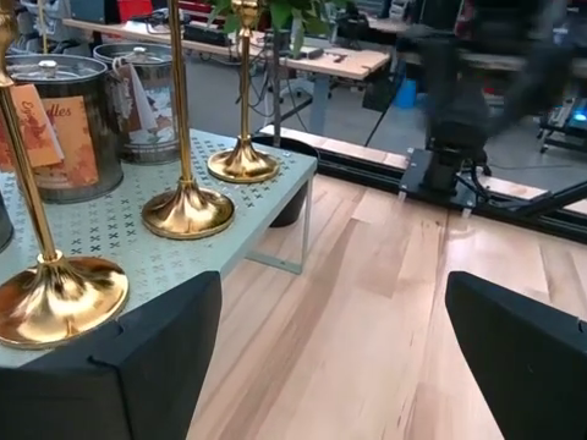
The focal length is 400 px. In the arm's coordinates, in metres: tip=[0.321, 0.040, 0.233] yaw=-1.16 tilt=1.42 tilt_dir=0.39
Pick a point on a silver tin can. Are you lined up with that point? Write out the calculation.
Silver tin can: pixel (149, 144)
Going straight down, the gripper lands: below the image
Error right in the image ≈ -0.139 m
Error up in the image ≈ 0.255 m
Image right, in the arm's axes = (cos(yaw), sin(yaw)) = (cos(-1.16), sin(-1.16)) = (0.399, -0.917)
Image up, in the arm's axes = (-sin(yaw), cos(yaw)) = (0.917, 0.399)
Move = error right · image right + error up · image up = -0.139 · (0.399, -0.917) + 0.255 · (0.917, 0.399) = (0.178, 0.229) m
New position = tip + move = (0.321, 0.040) + (0.178, 0.229) = (0.499, 0.269) m
Distance to move = √(0.178² + 0.229²) = 0.290 m
Lined up (within 0.02 m)? 0.290 ≥ 0.02, so no
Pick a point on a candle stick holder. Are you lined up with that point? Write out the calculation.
Candle stick holder: pixel (66, 295)
Going straight down, the gripper lands: below the image
Error right in the image ≈ -0.119 m
Error up in the image ≈ 0.069 m
Image right, in the arm's axes = (cos(yaw), sin(yaw)) = (cos(-1.16), sin(-1.16)) = (0.399, -0.917)
Image up, in the arm's axes = (-sin(yaw), cos(yaw)) = (0.917, 0.399)
Move = error right · image right + error up · image up = -0.119 · (0.399, -0.917) + 0.069 · (0.917, 0.399) = (0.016, 0.137) m
New position = tip + move = (0.321, 0.040) + (0.016, 0.137) = (0.337, 0.177) m
Distance to move = √(0.016² + 0.137²) = 0.138 m
Lined up (within 0.02 m)? 0.138 ≥ 0.02, so no
